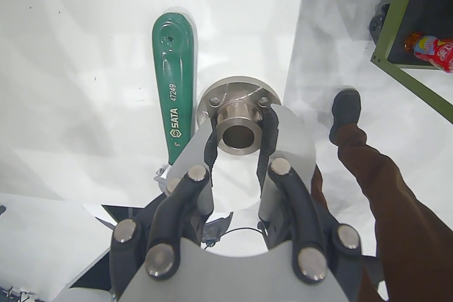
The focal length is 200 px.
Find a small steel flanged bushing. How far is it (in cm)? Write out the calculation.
Location: (238, 101)
Edge pixels: (202, 97), (261, 125)
Span in pixels = √((261 − 202)² + (125 − 97)²) = 65 px
True span ≈ 4.1 cm
Depth = focal length × true span / span in pixels = 200 × 4.1 / 65 = 12.6 cm
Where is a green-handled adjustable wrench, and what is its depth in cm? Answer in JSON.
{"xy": [173, 40], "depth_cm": 10.3}
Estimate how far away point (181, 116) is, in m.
0.131
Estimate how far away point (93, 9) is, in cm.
10.1
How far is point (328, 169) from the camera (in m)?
1.044
